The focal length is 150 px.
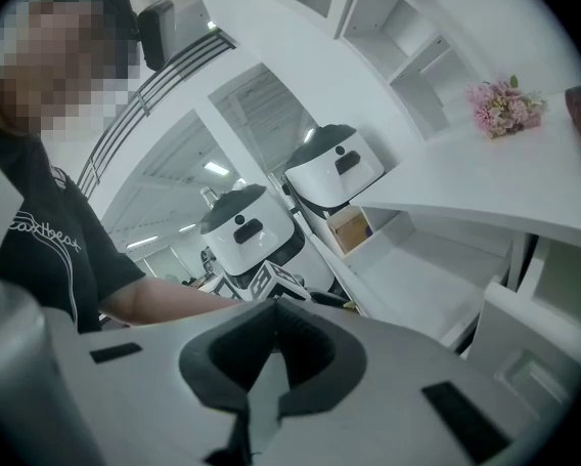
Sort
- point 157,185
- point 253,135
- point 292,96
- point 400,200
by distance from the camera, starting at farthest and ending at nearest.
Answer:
point 253,135 > point 292,96 > point 157,185 > point 400,200

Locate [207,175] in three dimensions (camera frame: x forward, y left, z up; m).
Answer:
(3.381, 2.065, 1.423)

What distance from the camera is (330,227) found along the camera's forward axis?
24.90 inches

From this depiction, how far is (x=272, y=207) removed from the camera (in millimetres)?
885

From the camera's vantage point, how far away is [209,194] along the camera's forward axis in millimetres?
916

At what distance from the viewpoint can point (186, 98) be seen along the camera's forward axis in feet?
3.890

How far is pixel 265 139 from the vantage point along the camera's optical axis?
142.92 inches

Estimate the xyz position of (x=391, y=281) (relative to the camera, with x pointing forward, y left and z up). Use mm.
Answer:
(353, -255, -123)

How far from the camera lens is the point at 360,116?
85.5 centimetres

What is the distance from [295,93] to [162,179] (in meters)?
2.669

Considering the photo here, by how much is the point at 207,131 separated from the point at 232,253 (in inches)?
93.89

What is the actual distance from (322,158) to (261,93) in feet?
7.716

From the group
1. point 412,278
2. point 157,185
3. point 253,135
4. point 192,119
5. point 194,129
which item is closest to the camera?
point 412,278

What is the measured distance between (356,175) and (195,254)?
20.431 ft

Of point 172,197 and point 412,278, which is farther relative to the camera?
point 172,197

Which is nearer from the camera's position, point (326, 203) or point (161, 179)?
point (326, 203)

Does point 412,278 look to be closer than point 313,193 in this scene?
Yes

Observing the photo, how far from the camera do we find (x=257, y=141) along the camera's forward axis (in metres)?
3.481

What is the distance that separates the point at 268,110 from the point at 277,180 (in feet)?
10.902

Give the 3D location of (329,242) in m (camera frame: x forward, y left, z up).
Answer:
(0.993, -0.255, -0.060)

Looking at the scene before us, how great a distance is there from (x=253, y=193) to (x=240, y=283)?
0.520 metres

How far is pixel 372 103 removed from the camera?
0.697m

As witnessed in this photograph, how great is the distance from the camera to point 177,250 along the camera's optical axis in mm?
5287
